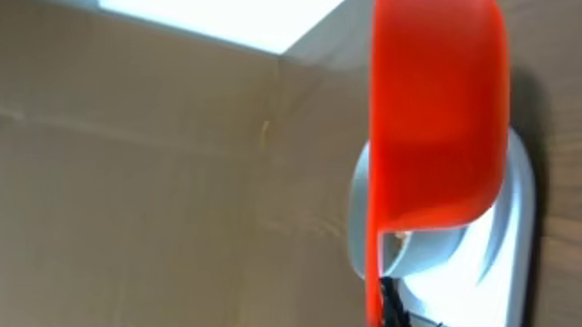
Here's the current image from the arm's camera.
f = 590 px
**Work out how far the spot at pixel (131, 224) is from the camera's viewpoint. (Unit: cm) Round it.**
Around 114 cm.

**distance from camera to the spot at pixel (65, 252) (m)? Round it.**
About 1.11 m.

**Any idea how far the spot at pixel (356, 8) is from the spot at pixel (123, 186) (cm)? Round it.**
Approximately 58 cm.

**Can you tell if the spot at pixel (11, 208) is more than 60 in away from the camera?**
no

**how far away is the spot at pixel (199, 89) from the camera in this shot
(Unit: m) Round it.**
Depth: 1.19 m.

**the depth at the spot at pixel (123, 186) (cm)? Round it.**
Roughly 115 cm from the viewpoint.

